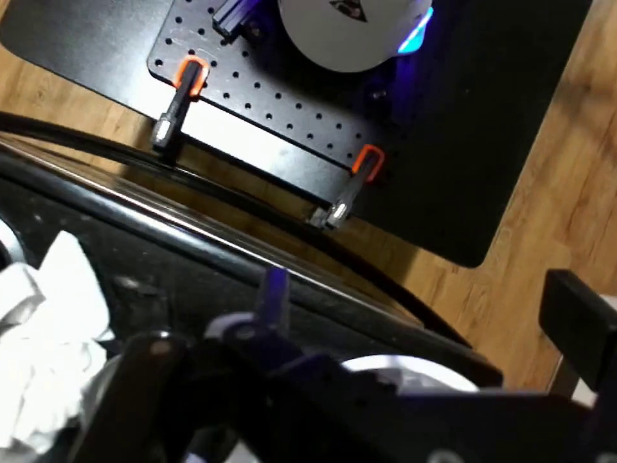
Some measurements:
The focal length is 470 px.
distance camera the spot at pixel 427,298
[A] 153.1 centimetres [B] 276.7 centimetres [C] 500.0 centimetres
-> A
Find the real distance, not the image one, between the spot at pixel 423,89 and the spot at pixel 83,177.
[A] 17.7 centimetres [B] 39.3 centimetres [C] 58.6 centimetres [D] 26.4 centimetres
-> B
In this picture, how far from the camera is the spot at pixel 30,381?
[A] 20.1 centimetres [B] 42.7 centimetres
-> B
When you look at this picture and think about how far things are from the camera, which would you say is nearer, the spot at pixel 583,74 or the spot at pixel 144,259?
[A] the spot at pixel 144,259 [B] the spot at pixel 583,74
-> A
distance camera the spot at pixel 423,89
[A] 89.8 centimetres [B] 35.0 centimetres [C] 56.1 centimetres
-> C
Estimate the camera's range to the spot at pixel 83,177.
[A] 49.8 centimetres [B] 22.8 centimetres
-> A
Work out how far the spot at pixel 191,116 is from the camera's viewpoint.
[A] 99.6 centimetres [B] 51.6 centimetres [C] 26.7 centimetres [D] 192.3 centimetres
-> B
Q: distance between the spot at pixel 191,116 and the spot at pixel 427,298?
[A] 64.5 centimetres [B] 119.1 centimetres [C] 219.8 centimetres
-> B
